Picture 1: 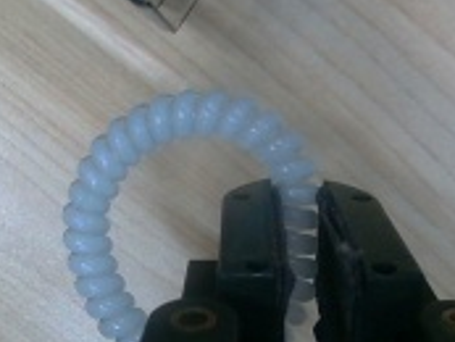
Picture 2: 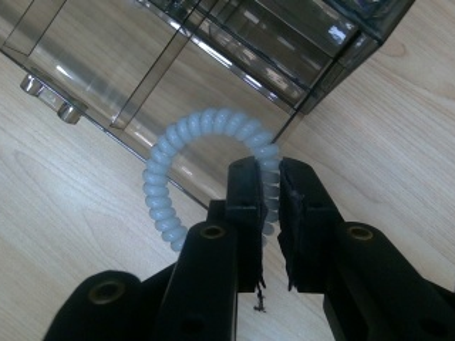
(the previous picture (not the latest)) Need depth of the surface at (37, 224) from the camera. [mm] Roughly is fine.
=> 163 mm
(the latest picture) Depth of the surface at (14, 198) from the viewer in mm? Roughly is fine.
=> 208 mm
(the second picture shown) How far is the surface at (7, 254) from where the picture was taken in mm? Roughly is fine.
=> 206 mm
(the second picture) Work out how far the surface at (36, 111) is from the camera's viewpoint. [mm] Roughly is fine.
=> 210 mm
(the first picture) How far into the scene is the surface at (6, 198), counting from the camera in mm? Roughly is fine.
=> 163 mm
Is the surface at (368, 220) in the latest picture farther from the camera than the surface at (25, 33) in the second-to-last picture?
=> yes
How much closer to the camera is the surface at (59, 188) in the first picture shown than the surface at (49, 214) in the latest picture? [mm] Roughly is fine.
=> 44 mm
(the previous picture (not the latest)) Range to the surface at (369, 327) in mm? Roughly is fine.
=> 76 mm
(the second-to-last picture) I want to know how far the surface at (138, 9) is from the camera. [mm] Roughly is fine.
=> 164 mm
